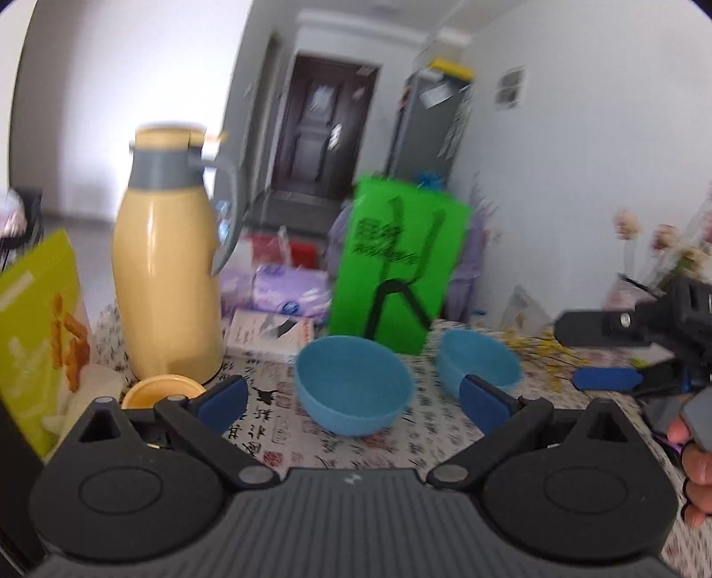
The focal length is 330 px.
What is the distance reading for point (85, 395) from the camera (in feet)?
0.950

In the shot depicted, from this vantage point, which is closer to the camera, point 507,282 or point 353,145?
point 507,282

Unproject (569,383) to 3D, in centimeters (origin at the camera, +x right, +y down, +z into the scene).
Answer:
(47.0, 19.2, 60.2)

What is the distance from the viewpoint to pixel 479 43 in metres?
2.415

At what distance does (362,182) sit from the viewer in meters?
0.464

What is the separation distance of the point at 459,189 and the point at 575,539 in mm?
3000

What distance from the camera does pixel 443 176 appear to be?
9.791 ft

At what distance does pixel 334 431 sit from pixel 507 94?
8.372 feet

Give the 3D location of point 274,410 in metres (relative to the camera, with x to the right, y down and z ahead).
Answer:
(-0.105, 0.149, 0.410)

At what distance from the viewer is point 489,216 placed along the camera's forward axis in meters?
2.148

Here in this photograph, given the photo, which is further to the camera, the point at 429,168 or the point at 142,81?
the point at 429,168

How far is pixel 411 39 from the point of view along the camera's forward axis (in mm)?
3444

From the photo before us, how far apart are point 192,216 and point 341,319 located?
31.4 centimetres

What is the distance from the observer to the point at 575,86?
3.946 feet

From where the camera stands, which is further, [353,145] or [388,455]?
[353,145]

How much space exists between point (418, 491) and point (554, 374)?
2.388ft

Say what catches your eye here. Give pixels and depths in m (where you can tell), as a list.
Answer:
- yellow-green box (35,328)
- yellow thermos (166,275): 0.317 m
- green bag (400,262): 0.518 m

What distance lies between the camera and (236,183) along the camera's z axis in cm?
30.7
